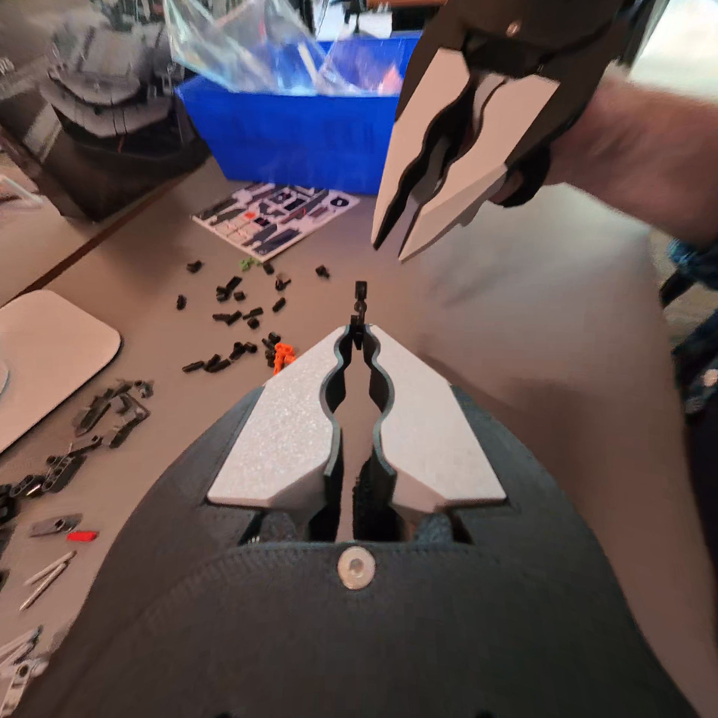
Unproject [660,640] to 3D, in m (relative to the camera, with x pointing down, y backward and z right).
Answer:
(0.130, -0.139, 0.140)

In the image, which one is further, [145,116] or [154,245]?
[145,116]

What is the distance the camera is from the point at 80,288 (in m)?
0.320

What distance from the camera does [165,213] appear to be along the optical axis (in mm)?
393

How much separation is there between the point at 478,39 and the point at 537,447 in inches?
8.93

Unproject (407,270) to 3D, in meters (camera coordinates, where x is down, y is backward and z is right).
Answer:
(-0.086, -0.294, 0.047)

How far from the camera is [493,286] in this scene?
27.3 centimetres

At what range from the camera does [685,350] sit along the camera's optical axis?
231mm

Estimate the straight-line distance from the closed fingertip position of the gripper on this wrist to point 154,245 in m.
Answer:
0.336

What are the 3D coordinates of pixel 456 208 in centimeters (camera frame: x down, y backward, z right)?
(-7.6, -15.3, 5.0)

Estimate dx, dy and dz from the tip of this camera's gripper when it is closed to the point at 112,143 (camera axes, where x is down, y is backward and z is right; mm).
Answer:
(-252, -223, -308)

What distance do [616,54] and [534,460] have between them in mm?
183

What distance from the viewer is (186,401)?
9.15 inches

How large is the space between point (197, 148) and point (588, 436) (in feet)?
1.980

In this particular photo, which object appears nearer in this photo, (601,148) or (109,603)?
(109,603)

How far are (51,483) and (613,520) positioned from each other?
34.6 centimetres

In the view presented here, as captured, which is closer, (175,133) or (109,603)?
(109,603)

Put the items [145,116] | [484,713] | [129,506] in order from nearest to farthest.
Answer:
[484,713] → [129,506] → [145,116]

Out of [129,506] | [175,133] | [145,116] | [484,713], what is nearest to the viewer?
[484,713]

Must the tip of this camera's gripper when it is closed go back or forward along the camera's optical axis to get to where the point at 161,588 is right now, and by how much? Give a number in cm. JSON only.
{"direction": "back", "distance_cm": 10.2}

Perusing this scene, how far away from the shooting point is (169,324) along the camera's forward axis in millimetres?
280

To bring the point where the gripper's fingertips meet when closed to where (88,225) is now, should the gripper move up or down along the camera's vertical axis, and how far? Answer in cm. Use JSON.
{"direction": "up", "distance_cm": 15.9}

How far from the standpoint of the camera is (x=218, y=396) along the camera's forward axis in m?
0.232

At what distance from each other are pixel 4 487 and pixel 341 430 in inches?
8.82

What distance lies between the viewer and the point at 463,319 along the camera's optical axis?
0.254 m

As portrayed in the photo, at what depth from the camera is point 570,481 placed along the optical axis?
0.179 m

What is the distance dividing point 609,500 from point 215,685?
21.4 centimetres
